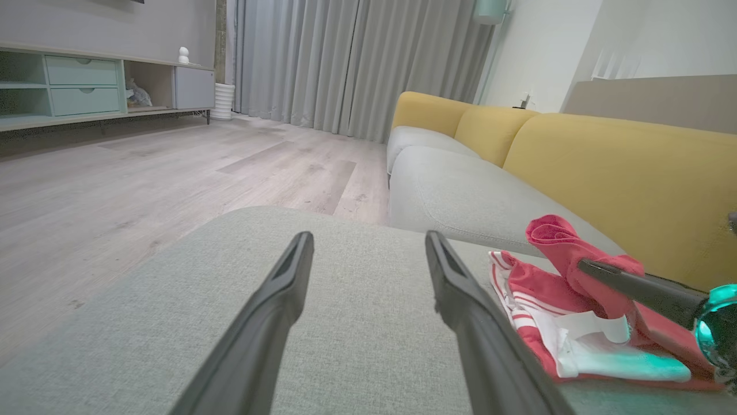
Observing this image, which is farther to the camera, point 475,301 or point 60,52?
point 60,52

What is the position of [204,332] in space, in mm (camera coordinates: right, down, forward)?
(-129, 88, 217)

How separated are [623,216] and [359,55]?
3.256 m

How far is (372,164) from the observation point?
2457 millimetres

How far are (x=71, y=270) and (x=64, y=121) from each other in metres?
1.176

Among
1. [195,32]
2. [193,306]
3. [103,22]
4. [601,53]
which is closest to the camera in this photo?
[193,306]

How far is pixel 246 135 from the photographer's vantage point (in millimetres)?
2532

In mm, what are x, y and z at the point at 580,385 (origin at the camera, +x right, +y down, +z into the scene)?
(177, 138, 225)

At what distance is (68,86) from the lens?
1.320m

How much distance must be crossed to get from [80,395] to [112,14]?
262.0 centimetres

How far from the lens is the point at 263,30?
10.444 ft

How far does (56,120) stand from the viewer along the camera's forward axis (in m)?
1.302

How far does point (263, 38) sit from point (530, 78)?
2887 mm

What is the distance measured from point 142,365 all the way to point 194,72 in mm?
2678

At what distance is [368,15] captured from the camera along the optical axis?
310.0 centimetres

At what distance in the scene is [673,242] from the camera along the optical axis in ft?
2.050

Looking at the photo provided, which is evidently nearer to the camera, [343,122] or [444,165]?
[444,165]

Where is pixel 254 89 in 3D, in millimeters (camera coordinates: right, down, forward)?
(-1404, -1617, 3434)

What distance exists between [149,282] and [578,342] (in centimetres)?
39.8

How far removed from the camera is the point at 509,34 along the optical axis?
2.663 meters

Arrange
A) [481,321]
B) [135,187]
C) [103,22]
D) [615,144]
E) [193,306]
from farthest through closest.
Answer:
1. [103,22]
2. [135,187]
3. [615,144]
4. [193,306]
5. [481,321]

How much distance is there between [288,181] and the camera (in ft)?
5.395

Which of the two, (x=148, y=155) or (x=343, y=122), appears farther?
(x=343, y=122)
